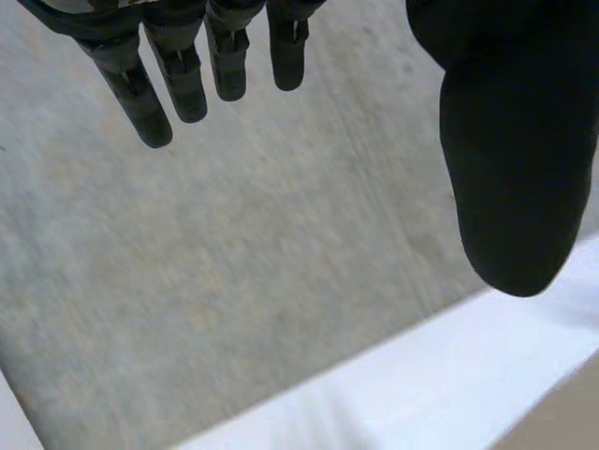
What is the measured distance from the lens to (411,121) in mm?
537

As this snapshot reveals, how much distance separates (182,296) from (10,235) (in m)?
0.239

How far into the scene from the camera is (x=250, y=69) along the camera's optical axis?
0.508 metres

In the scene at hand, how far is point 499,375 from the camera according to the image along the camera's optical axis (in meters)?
0.362

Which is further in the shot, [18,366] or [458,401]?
[18,366]

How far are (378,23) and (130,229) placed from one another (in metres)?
0.455

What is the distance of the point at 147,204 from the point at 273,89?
0.777 ft

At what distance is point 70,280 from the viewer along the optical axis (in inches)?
19.47

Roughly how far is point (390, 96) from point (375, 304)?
0.305 m

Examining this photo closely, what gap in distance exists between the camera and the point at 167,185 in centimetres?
50.3

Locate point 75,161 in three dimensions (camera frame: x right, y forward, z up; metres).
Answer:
(-0.302, 0.489, 0.089)

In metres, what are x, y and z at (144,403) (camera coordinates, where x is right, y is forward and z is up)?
(-0.219, 0.512, -0.246)

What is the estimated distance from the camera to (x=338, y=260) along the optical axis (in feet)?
1.753

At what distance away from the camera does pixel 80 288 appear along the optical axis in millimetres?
497

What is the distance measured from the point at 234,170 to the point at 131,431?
15.54 inches

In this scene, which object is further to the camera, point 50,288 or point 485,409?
point 50,288

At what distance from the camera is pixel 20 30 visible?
1.557 ft

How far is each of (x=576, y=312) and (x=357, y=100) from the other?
37.8cm

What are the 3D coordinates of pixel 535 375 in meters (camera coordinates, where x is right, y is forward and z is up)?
(0.220, 0.340, -0.137)

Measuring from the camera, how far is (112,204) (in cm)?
49.6
